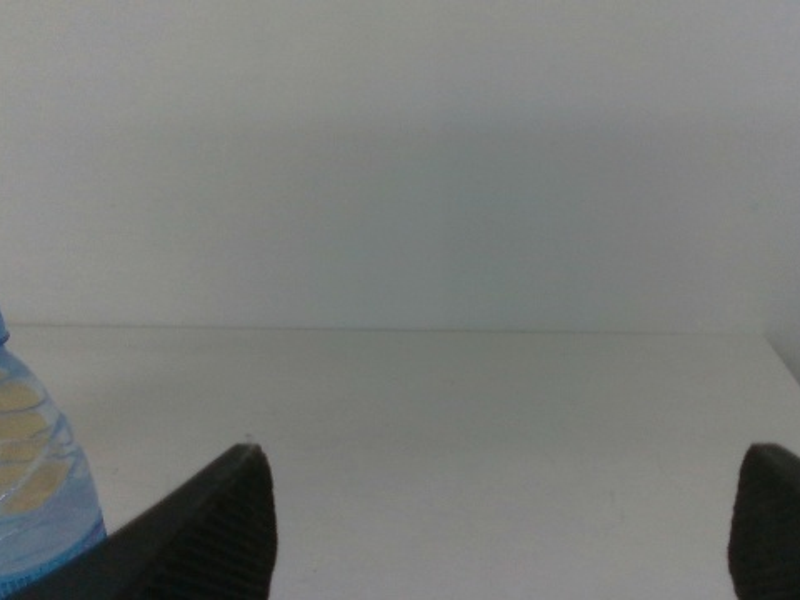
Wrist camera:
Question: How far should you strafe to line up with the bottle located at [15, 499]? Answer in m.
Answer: left: 0.17 m

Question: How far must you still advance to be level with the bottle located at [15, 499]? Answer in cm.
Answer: about 13 cm

